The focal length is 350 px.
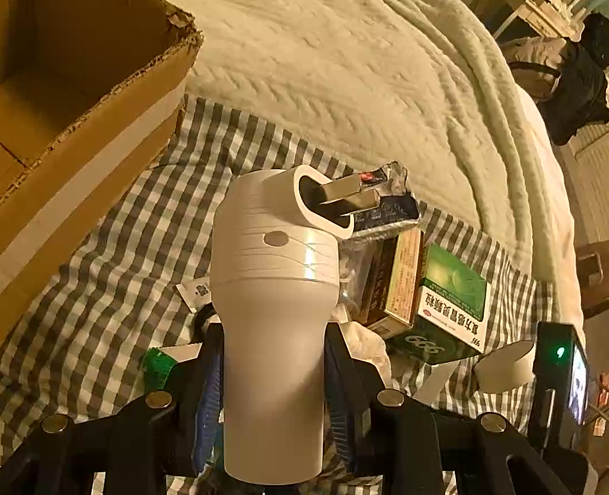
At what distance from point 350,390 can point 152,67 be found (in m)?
0.187

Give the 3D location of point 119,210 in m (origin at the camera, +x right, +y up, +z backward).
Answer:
(-0.157, 0.032, -0.269)

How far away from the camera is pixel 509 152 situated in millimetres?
470

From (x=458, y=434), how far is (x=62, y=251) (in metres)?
0.231

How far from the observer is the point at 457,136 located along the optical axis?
1.468 feet

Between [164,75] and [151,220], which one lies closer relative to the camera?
[164,75]

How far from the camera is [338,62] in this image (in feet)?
1.388

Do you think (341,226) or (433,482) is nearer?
(433,482)

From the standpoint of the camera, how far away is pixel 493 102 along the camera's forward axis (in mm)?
486

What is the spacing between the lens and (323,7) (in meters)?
0.460

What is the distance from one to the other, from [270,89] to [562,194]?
71.2 centimetres

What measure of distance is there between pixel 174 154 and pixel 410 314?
251 millimetres

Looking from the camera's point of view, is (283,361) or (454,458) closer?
(454,458)

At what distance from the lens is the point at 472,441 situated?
0.217ft

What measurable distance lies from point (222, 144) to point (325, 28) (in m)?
0.277

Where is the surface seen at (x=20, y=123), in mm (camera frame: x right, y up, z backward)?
(-266, 119, -236)

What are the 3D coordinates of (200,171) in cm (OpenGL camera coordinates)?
(-9.6, 7.1, -31.1)

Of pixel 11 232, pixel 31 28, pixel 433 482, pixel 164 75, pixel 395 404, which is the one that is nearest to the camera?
pixel 433 482

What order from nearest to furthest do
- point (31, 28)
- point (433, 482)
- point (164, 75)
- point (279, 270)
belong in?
point (433, 482) < point (279, 270) < point (164, 75) < point (31, 28)

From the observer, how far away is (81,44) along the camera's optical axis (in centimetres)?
22.6

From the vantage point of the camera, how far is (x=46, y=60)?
253 mm

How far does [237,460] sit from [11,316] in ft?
0.572

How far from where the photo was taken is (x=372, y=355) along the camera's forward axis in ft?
0.816
